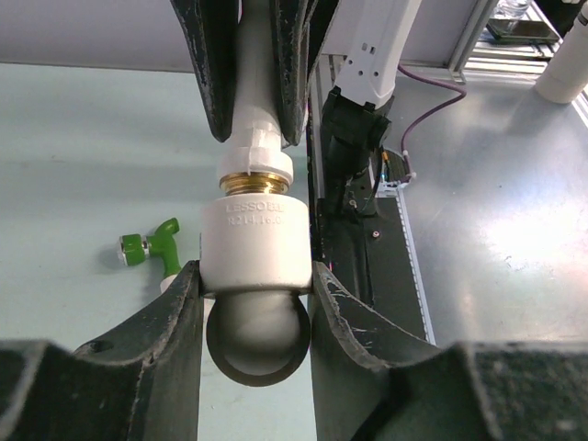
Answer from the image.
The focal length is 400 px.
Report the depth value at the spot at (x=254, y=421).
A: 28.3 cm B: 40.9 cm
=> B
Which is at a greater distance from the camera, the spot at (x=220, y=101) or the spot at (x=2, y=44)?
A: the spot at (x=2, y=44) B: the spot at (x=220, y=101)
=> A
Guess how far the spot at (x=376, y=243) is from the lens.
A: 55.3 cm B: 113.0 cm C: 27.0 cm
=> A
